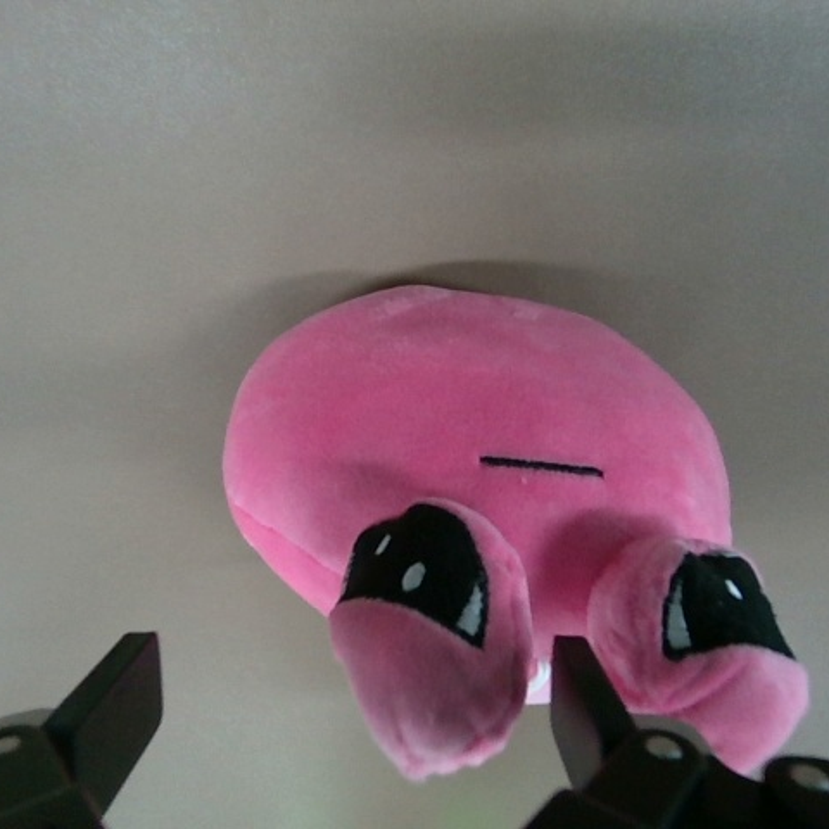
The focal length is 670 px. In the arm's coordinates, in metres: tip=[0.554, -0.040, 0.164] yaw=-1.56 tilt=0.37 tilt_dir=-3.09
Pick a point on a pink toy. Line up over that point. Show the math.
Pink toy: at (470, 474)
Spot straight below the gripper: (367, 400)
Gap right in the image ≈ 0.031 m
Gap up in the image ≈ 0.037 m, ignoring height (the point only appears below the landing spot because of the viewpoint)
Image right, in the arm's axes = (cos(yaw), sin(yaw)) = (cos(-1.56), sin(-1.56)) = (0.011, -1.000)
Image up, in the arm's axes = (-sin(yaw), cos(yaw)) = (1.000, 0.011)
Move = gap right * image right + gap up * image up = 0.031 * (0.011, -1.000) + 0.037 * (1.000, 0.011) = (0.037, -0.031) m
Goal = tip + move = (0.554, -0.040) + (0.037, -0.031) = (0.591, -0.071) m
Length of the move = sqrt(0.037^2 + (-0.031)^2) = 0.048 m
Lined up before the move (within 0.02 m)? 0.048 >= 0.02, so no
